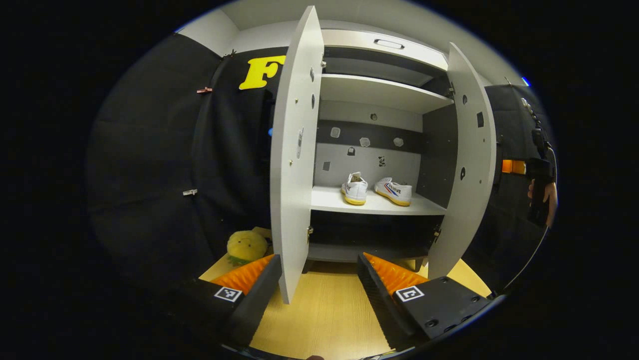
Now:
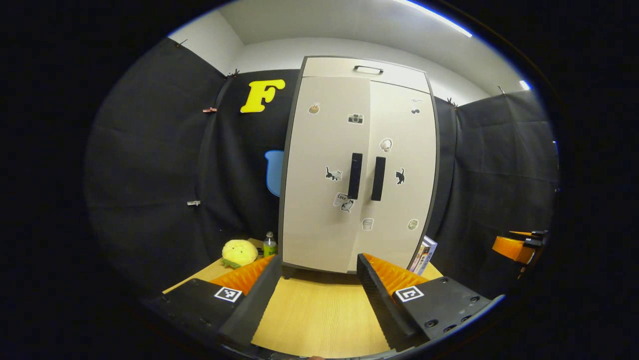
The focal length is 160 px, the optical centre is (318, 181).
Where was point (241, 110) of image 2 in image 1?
[240, 87]
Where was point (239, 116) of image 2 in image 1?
[237, 94]
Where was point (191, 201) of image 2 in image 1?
[187, 190]
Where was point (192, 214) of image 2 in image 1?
[190, 205]
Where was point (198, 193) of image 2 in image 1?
[194, 181]
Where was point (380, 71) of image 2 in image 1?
[401, 46]
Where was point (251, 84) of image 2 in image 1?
[251, 61]
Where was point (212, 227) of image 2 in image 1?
[213, 218]
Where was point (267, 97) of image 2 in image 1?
[269, 73]
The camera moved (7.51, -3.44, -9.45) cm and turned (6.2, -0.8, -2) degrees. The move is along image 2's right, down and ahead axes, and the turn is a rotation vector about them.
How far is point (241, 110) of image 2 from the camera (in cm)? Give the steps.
Match in image 1: (240, 87)
Lens distortion: too large to triangulate
Depth by eye ≈ 88.9 cm
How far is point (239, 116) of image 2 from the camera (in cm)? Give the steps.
Match in image 1: (237, 94)
Lens distortion: too large to triangulate
Depth by eye ≈ 89.4 cm
